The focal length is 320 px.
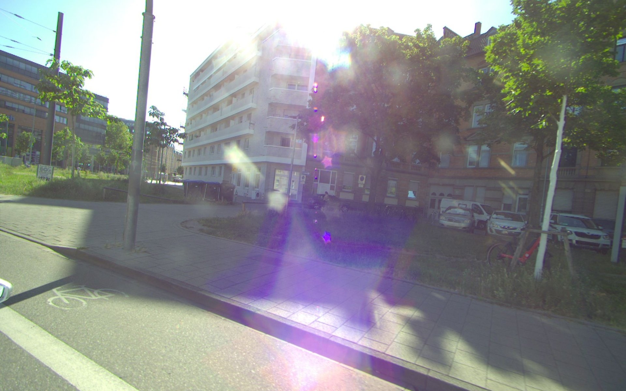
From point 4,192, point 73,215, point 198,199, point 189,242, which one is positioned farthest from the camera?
point 198,199

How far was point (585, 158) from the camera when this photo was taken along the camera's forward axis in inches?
924

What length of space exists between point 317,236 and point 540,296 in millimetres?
6229

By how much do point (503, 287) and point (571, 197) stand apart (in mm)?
24770

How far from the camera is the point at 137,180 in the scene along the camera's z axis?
600 cm

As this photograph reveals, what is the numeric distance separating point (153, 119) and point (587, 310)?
2519 centimetres

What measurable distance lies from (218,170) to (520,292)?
149 ft

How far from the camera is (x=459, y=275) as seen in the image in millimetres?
6770

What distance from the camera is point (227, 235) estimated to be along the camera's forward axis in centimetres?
861

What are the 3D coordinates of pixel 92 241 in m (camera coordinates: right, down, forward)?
(-4.62, 0.75, 6.70)

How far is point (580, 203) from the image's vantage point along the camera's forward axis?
23556 mm

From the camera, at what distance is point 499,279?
5.81 m

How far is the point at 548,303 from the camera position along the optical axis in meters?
5.04

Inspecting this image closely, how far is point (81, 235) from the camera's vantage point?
7273mm

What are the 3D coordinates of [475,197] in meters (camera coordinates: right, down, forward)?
(15.04, -0.58, 30.01)

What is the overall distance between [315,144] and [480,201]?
17.9 metres

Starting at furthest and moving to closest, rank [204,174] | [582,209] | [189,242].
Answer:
[204,174], [582,209], [189,242]

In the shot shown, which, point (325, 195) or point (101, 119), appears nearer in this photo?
point (101, 119)

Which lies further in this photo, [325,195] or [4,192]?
[325,195]

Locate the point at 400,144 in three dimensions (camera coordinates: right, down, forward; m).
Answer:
(4.59, -3.06, 17.19)

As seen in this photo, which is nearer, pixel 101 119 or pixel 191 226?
pixel 191 226

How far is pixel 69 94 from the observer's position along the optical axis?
49.3 feet

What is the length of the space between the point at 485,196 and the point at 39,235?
102 ft
